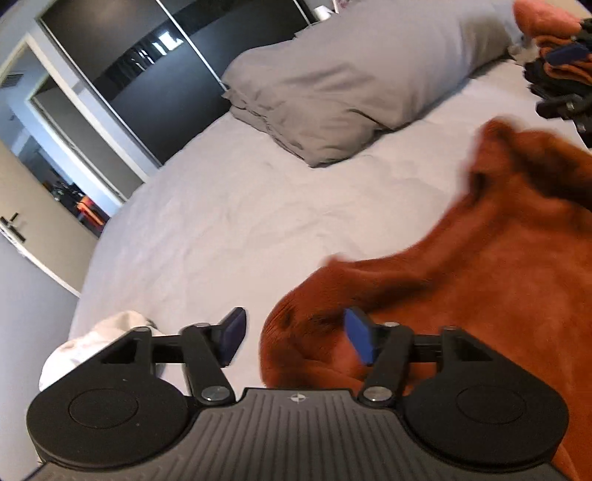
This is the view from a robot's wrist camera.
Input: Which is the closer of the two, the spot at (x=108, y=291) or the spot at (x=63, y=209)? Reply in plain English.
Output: That's the spot at (x=108, y=291).
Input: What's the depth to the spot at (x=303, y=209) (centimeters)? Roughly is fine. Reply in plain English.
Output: 38 cm, roughly.
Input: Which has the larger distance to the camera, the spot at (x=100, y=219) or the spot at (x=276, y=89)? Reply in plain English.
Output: The spot at (x=100, y=219) is the more distant one.
